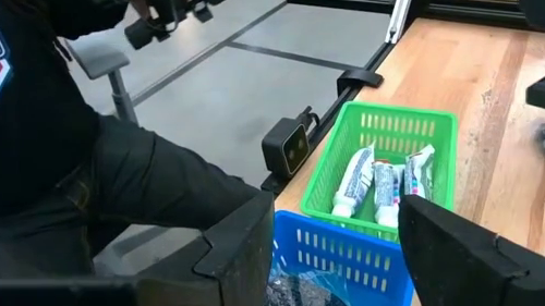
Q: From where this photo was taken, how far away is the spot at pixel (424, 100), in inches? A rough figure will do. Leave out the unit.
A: 17
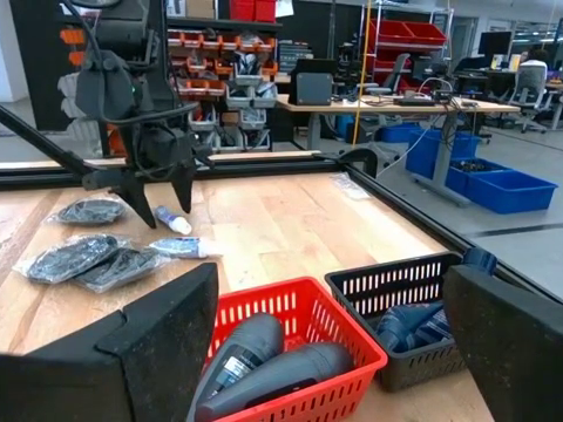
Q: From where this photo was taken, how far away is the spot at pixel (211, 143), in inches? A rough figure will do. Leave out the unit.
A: 91
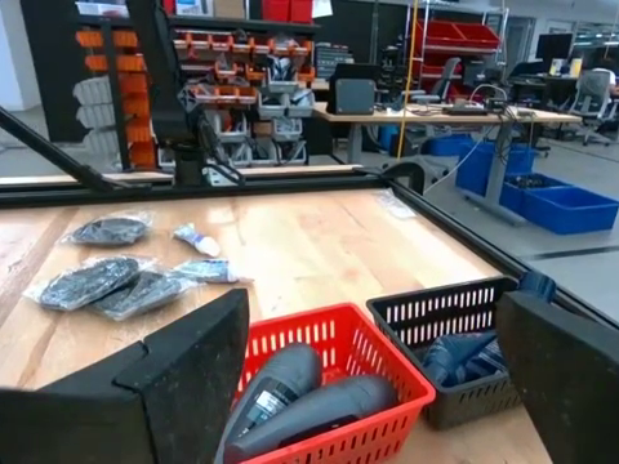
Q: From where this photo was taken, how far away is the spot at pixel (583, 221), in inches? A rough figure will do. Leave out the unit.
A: 109
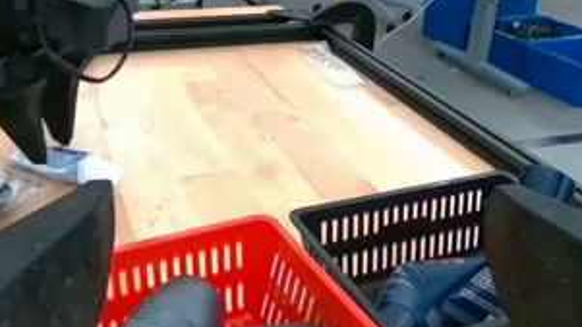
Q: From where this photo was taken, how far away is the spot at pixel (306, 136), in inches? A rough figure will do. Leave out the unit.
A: 22
